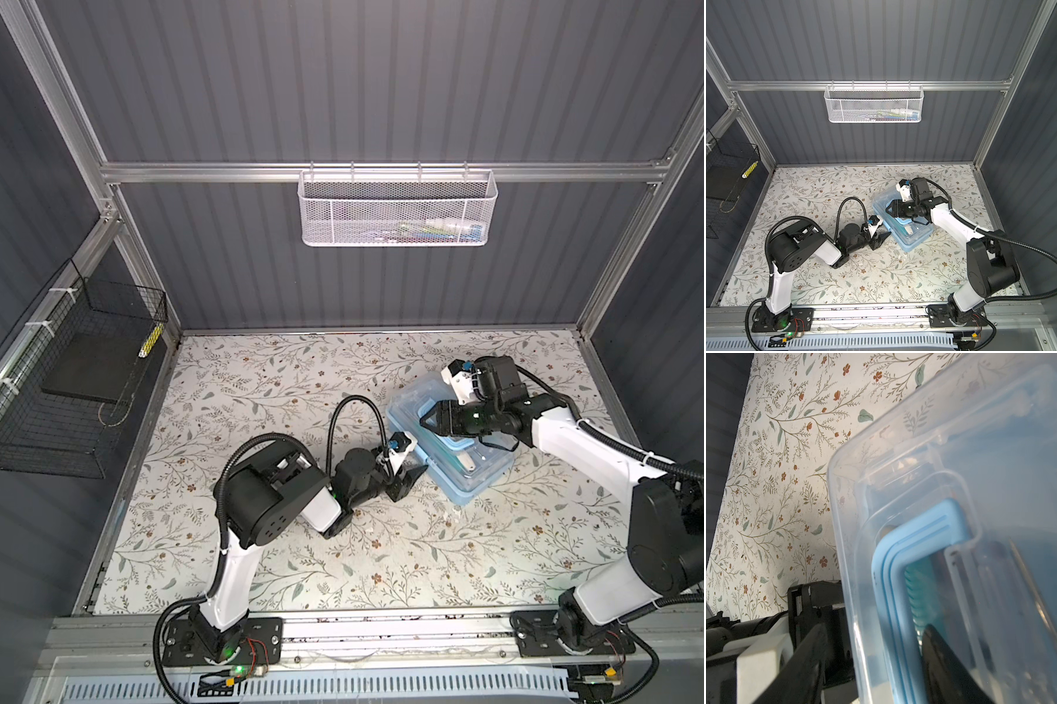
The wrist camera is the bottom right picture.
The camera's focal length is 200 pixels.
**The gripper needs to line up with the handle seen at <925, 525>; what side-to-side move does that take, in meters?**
right by 0.027

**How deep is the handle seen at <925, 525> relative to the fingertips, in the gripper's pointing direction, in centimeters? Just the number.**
2.5

